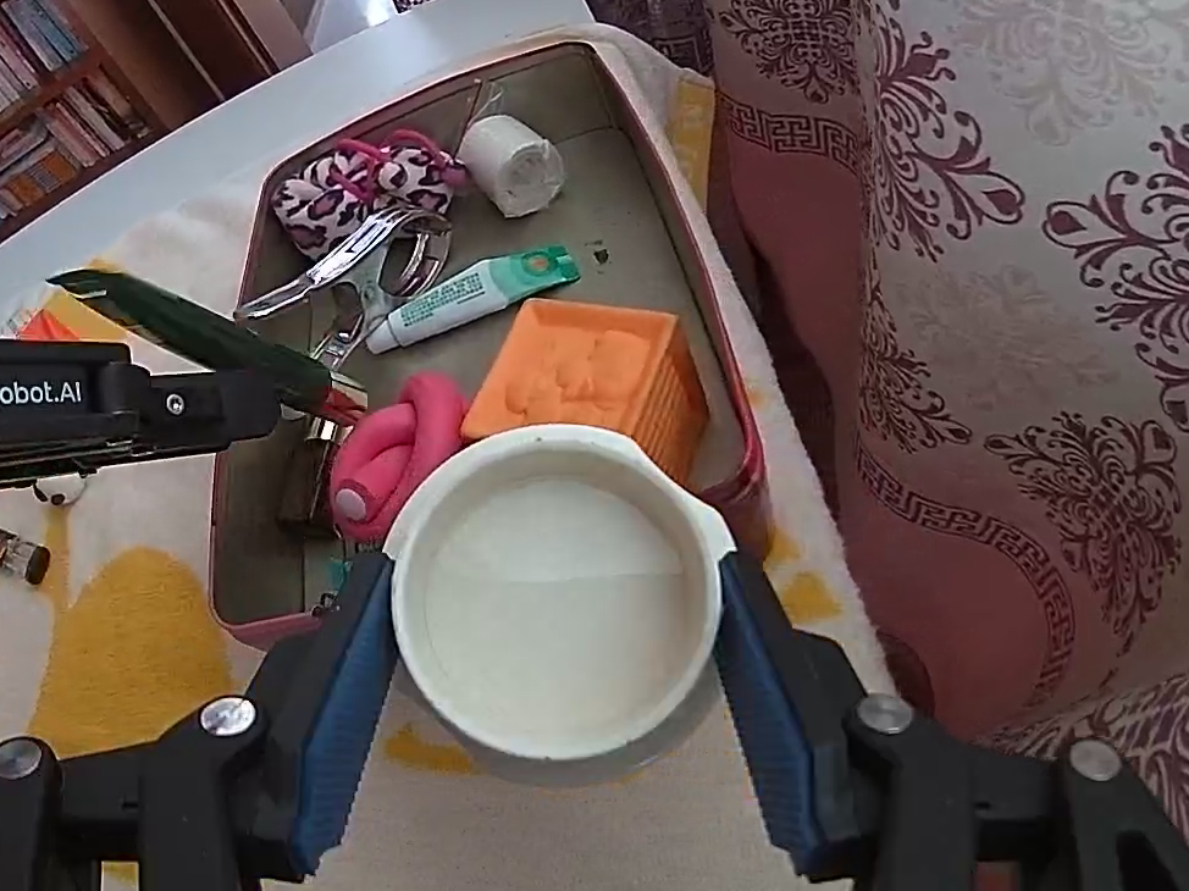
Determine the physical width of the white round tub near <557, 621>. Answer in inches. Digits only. 2.1
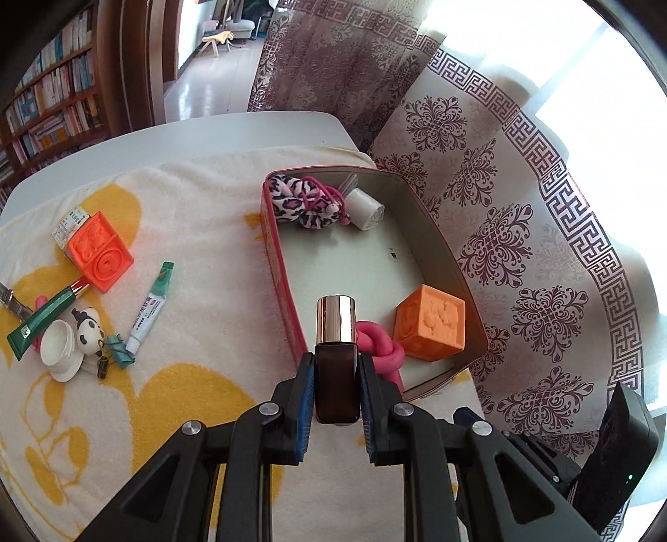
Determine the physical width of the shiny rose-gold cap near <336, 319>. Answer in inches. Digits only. 0.8
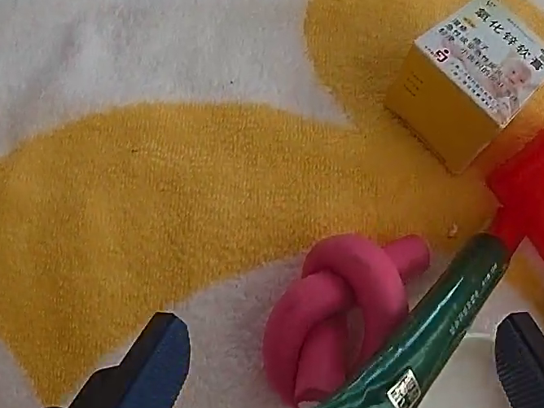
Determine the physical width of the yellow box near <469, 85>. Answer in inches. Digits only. 1.8
